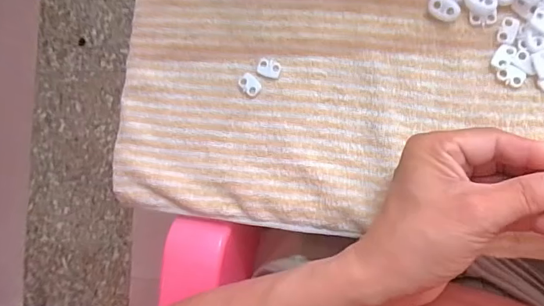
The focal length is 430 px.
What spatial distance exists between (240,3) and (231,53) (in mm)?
41

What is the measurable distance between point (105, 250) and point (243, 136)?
72.3 centimetres

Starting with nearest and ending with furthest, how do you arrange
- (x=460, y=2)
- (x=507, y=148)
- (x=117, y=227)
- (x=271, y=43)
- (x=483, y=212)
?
(x=483, y=212)
(x=507, y=148)
(x=460, y=2)
(x=271, y=43)
(x=117, y=227)

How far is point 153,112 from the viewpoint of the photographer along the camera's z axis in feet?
1.157

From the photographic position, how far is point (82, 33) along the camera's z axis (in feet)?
3.236

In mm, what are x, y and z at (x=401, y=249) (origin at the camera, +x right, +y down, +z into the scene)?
(68, 51, 220)

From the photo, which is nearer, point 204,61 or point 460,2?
point 460,2

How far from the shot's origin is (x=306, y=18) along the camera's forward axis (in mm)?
321

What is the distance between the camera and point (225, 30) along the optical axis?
33.8 cm

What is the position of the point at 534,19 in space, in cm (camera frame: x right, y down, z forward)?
(17.7, -9.0, 27.1)

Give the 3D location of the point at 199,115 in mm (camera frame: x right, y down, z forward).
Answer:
(-56, -30, 344)

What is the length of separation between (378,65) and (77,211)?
0.840m

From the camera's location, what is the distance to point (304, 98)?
0.319m

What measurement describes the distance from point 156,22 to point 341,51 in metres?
0.154

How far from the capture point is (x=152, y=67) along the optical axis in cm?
35.5

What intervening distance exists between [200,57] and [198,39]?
1.5cm

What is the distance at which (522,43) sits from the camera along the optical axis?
0.277 m

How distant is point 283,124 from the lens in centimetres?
32.3

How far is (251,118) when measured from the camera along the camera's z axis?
330mm

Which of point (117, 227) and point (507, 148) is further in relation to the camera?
point (117, 227)

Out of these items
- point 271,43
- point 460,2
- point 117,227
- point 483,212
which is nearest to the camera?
point 483,212

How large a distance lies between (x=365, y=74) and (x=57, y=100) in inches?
34.64

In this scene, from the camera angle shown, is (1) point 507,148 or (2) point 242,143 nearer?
(1) point 507,148
